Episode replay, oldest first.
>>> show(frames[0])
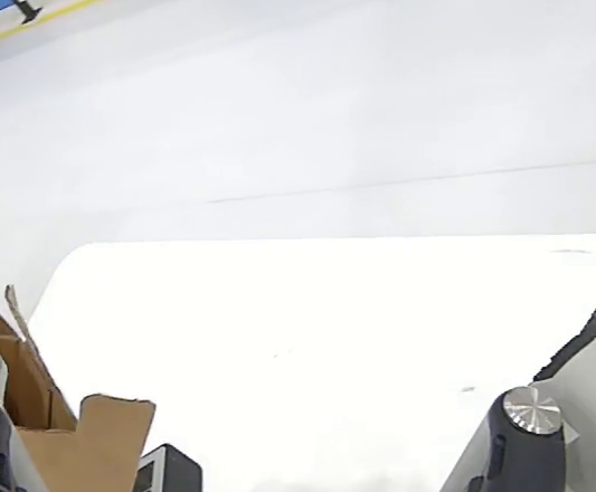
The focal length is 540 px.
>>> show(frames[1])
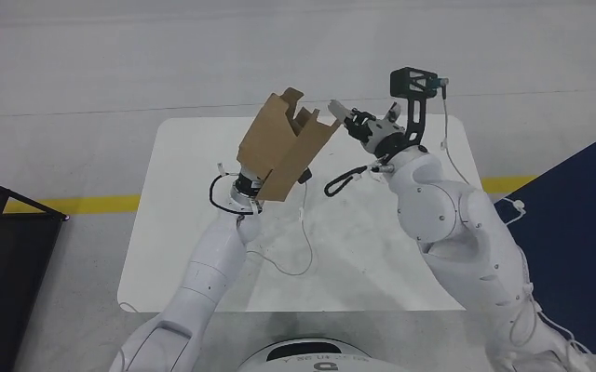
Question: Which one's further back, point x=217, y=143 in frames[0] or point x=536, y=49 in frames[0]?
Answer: Point x=217, y=143 in frames[0].

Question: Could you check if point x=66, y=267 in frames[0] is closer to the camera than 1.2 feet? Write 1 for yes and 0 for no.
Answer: 0

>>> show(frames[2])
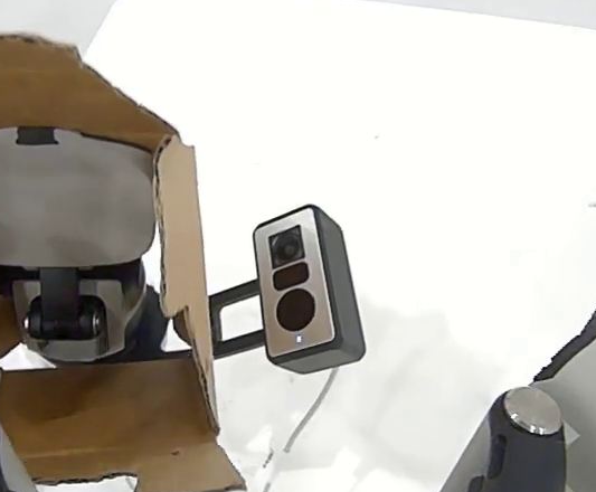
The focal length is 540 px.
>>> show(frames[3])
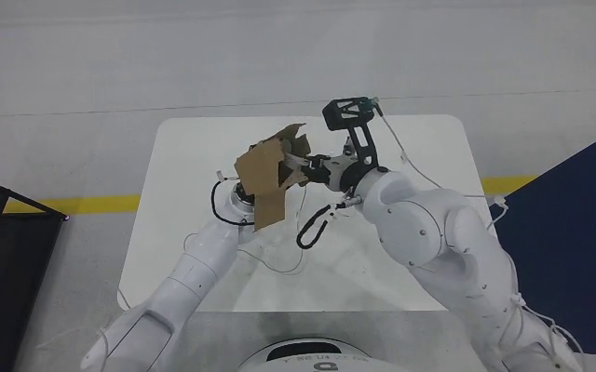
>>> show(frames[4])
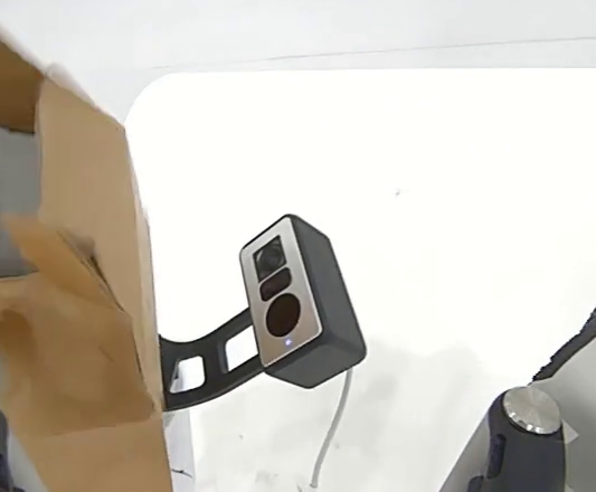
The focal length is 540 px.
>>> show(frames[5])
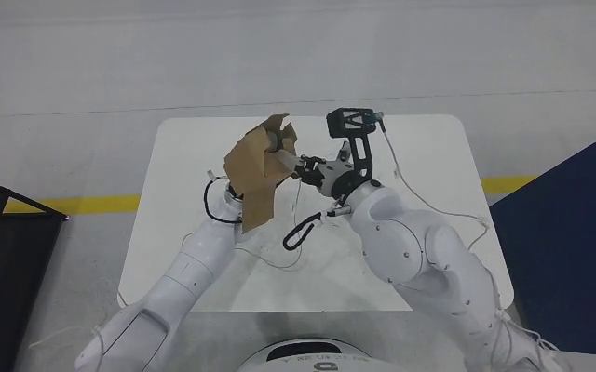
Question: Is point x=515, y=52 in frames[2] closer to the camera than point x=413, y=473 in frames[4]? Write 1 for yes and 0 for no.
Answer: 0

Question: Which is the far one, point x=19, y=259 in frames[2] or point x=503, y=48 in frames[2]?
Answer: Point x=503, y=48 in frames[2].

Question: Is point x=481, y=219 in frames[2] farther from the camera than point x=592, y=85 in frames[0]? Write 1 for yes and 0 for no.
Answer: 0

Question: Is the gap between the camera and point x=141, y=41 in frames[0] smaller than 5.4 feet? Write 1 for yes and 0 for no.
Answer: 0

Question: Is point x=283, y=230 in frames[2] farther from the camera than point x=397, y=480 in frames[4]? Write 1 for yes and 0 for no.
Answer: 0

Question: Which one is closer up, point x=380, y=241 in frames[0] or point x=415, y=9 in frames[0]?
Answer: Point x=380, y=241 in frames[0].

